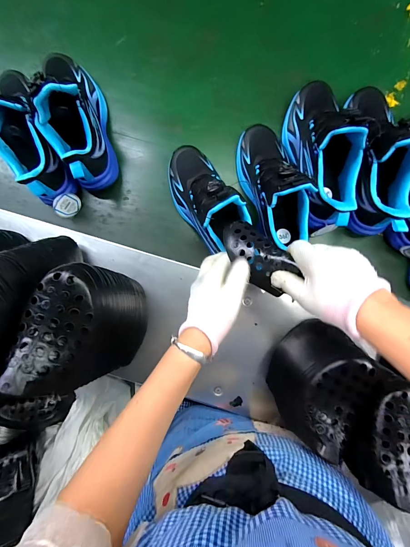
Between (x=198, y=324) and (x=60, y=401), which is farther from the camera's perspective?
(x=60, y=401)

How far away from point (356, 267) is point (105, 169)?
0.430 m

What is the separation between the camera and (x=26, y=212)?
0.563 metres

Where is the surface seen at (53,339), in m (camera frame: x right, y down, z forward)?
(-0.167, 0.073, 0.304)

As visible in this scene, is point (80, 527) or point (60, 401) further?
point (60, 401)

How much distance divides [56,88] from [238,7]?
15.33 inches

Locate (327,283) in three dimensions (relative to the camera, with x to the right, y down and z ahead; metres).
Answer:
(0.125, 0.010, 0.281)

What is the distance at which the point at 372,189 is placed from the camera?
1.433 ft

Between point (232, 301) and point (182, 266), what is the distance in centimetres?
20.4

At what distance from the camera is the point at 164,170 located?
21.24 inches

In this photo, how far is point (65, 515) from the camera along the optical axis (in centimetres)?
22.9

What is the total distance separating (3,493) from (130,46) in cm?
84.3

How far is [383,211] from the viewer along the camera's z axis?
427 mm

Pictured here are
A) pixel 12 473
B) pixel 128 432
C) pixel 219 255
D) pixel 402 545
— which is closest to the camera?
pixel 128 432

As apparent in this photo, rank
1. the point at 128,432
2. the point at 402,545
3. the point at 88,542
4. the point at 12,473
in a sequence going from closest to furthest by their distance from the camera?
the point at 88,542, the point at 128,432, the point at 12,473, the point at 402,545

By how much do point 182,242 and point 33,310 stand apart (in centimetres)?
31.4

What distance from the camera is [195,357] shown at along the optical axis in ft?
1.007

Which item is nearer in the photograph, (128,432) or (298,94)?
(128,432)

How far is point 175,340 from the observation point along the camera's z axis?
0.316 m

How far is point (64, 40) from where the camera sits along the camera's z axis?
0.527 meters

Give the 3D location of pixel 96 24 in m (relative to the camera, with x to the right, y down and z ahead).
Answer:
(-0.213, -0.485, 0.536)

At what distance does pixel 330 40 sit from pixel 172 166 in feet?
1.308

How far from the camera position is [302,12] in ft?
1.739
